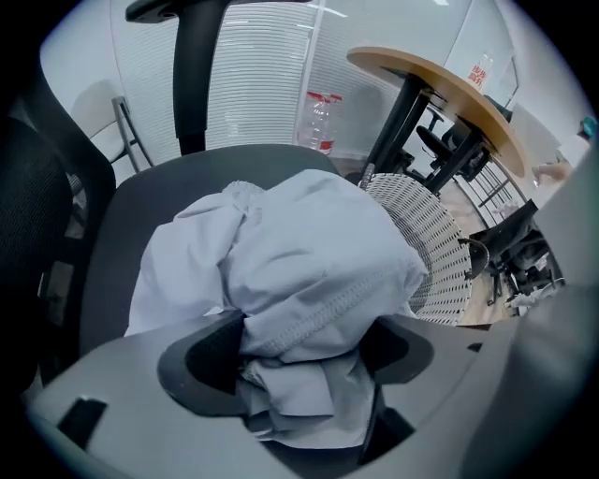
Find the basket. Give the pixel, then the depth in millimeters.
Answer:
(430, 244), 388 millimeters

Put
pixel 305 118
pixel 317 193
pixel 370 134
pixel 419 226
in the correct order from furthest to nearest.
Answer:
pixel 370 134
pixel 305 118
pixel 419 226
pixel 317 193

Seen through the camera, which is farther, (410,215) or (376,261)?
(410,215)

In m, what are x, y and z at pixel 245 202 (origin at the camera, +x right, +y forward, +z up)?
(-0.038, 0.094, 0.027)

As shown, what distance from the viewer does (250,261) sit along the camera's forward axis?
6.6 cm

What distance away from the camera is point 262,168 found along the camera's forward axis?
0.592ft

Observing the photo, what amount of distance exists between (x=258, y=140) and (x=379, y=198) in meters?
0.938

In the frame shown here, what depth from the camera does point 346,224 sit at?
6.8 centimetres

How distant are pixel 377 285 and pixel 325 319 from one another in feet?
0.117

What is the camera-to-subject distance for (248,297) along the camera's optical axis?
6.2 centimetres

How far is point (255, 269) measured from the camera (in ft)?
0.209

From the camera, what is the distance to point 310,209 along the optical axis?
0.250 ft

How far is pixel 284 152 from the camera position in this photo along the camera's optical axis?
204 millimetres

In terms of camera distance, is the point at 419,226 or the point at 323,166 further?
the point at 419,226

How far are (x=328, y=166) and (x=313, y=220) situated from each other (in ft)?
0.599

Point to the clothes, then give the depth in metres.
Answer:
[299,233], 0.068 metres

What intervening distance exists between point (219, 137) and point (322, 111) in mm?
698

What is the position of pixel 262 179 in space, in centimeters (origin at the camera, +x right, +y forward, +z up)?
(-4.9, 17.2, 8.1)

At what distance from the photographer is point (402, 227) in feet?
1.581
